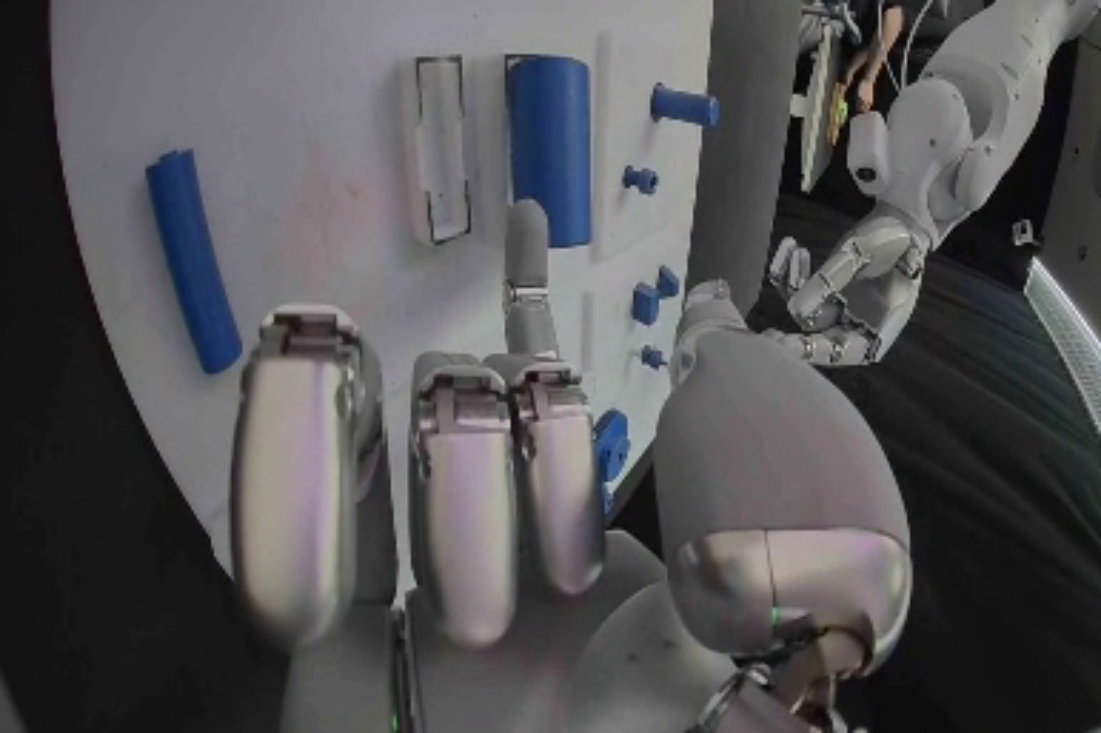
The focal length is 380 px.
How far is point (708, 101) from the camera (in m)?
0.212
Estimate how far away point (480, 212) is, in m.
0.147
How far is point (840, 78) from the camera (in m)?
1.464
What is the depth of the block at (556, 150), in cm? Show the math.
Real size ~ 3.0 cm
Edge pixels: (511, 152), (588, 150)
Size in pixels = sqrt((588 - 511)**2 + (152 - 150)**2) = 77 px
Distance = focal length * real size / size in pixels = 380 * 3.0 / 77 = 14.8 cm
